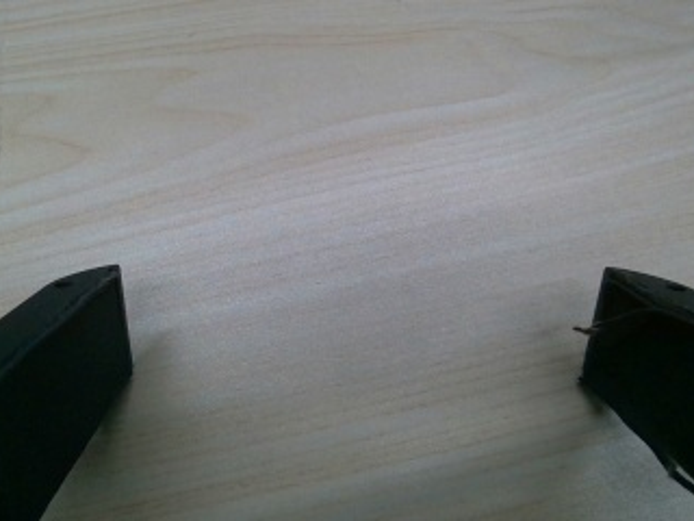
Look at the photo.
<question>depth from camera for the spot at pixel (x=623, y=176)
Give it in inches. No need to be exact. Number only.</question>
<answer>5</answer>
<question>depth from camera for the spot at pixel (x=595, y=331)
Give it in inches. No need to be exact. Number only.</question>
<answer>3</answer>
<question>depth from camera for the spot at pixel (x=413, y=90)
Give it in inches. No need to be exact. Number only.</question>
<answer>5</answer>
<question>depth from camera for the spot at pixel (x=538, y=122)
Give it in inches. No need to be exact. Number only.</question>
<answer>5</answer>
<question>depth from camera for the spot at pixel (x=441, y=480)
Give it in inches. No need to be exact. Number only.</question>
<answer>4</answer>
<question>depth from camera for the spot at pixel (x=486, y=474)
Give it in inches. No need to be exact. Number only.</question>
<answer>4</answer>
